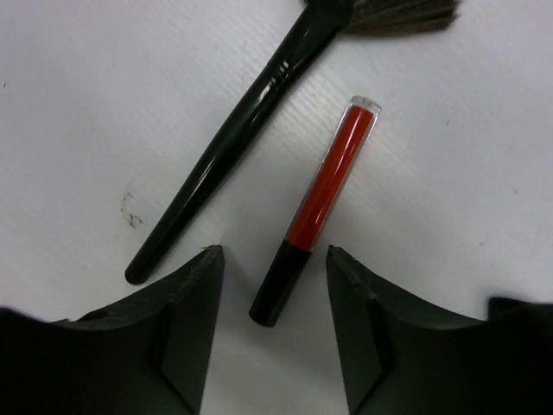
1. Which should a helper touch first if told to work through the objects from left to right in this photo, the black fan brush at <233, 147> or the red stick at <327, 177>?
[A] the red stick [B] the black fan brush
B
2. Which of the black fan brush at <233, 147> or the red stick at <327, 177> would a right-to-left scan of the image pass over first?
[A] the black fan brush [B] the red stick
B
